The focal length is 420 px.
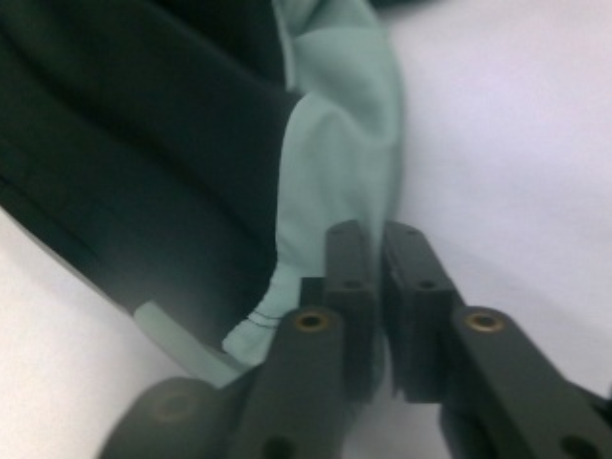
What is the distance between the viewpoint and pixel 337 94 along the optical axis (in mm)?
145

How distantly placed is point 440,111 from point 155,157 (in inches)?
4.18

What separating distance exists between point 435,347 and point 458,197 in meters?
0.079

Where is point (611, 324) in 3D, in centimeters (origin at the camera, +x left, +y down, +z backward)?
(-8.7, 2.7, -11.2)

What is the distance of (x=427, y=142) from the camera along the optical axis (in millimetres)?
152

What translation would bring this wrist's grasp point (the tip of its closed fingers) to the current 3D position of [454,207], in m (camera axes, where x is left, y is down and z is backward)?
(-0.034, -0.014, -0.026)

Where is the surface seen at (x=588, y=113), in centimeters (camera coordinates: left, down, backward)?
(-10.8, -4.4, -15.1)

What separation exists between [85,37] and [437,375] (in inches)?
7.04

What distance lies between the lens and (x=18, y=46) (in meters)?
0.178

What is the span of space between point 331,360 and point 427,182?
9.8cm

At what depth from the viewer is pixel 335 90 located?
14.6 centimetres

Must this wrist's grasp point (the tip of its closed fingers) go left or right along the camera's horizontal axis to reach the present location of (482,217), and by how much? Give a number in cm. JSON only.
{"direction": "right", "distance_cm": 4.2}

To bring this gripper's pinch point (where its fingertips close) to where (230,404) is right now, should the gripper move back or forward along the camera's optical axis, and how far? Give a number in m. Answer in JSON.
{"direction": "back", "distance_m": 0.052}

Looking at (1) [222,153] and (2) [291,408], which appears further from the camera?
(1) [222,153]

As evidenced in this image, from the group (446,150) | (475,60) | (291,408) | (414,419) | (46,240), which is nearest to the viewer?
(291,408)

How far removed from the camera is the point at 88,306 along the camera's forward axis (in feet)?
0.419

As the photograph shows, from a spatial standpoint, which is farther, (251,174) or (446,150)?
(446,150)

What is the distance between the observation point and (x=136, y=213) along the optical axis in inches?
4.97

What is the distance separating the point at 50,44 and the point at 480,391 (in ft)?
0.646

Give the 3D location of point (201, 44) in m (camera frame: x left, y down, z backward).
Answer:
(0.038, -0.067, -0.154)

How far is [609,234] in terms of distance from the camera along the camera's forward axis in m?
0.126

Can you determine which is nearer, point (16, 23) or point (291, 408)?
point (291, 408)

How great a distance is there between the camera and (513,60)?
17.0cm

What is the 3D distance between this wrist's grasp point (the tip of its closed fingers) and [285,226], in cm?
2.3

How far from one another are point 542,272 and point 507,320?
69mm

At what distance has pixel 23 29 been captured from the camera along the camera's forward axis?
17.7 cm

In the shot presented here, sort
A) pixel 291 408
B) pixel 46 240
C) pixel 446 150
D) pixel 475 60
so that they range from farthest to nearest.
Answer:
pixel 475 60, pixel 446 150, pixel 46 240, pixel 291 408
